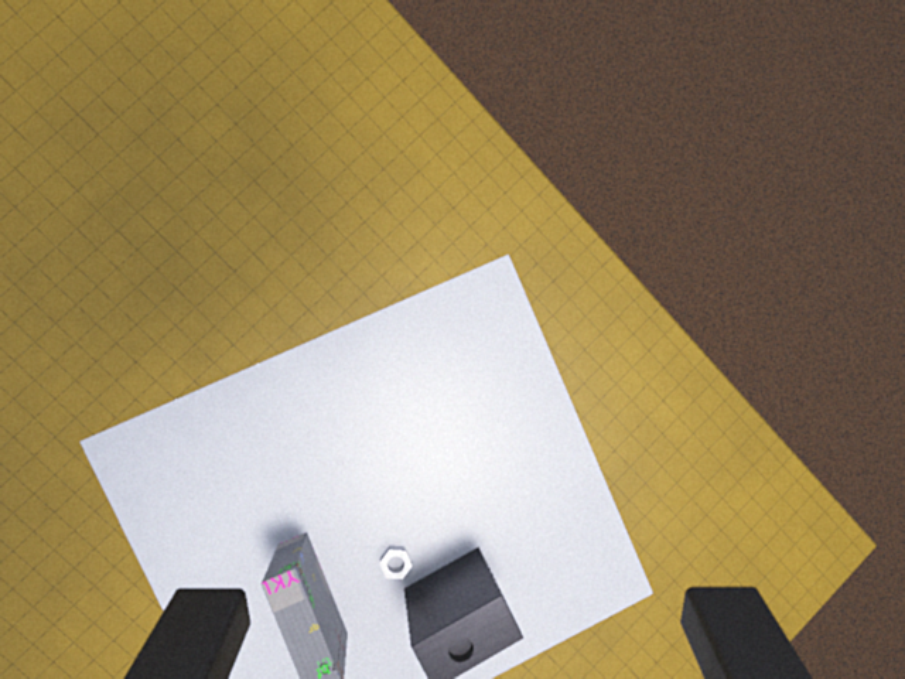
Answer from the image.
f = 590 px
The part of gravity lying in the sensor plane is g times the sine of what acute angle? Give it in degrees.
8

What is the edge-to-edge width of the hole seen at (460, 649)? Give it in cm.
1.5

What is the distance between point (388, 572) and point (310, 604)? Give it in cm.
7.1

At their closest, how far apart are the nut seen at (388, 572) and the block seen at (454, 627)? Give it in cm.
1.1

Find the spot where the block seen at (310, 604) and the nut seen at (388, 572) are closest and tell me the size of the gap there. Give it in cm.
4.0

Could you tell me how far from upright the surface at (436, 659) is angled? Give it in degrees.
90

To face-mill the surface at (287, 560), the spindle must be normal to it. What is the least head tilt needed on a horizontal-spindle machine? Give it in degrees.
0

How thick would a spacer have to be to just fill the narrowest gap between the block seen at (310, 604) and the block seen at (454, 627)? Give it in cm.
4.7

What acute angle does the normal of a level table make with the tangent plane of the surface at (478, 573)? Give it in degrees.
0

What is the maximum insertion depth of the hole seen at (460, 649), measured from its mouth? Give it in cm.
0.8

